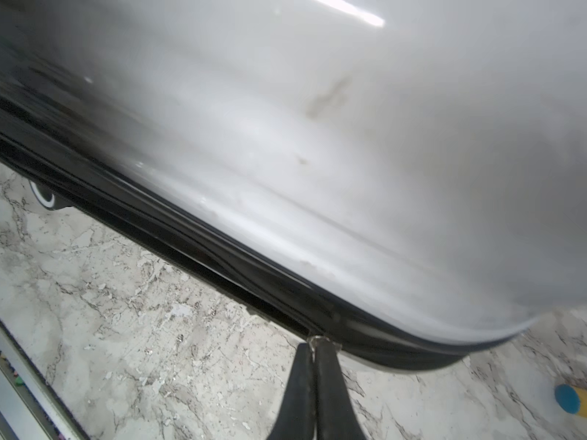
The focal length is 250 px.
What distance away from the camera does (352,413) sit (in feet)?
0.208

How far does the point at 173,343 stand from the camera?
307 millimetres

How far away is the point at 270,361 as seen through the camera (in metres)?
0.293

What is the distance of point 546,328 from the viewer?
0.284m

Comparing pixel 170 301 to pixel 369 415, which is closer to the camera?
pixel 369 415

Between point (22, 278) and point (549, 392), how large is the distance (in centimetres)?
66.2

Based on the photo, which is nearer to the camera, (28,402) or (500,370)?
(500,370)

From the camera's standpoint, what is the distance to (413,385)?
0.274 m

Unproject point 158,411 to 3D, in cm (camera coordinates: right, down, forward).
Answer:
(-15.0, 19.8, 28.3)

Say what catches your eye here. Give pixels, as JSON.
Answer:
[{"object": "zipper track", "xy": [220, 262]}]

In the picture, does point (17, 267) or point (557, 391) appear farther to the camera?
point (17, 267)

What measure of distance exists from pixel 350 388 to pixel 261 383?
0.101 metres

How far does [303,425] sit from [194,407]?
289 millimetres

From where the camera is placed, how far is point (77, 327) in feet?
1.055

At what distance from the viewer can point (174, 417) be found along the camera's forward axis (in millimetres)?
280

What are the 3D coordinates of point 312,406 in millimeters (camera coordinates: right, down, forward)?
(5, 47, 67)

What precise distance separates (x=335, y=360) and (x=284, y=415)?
2.4 cm

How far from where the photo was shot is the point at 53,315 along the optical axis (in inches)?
12.94
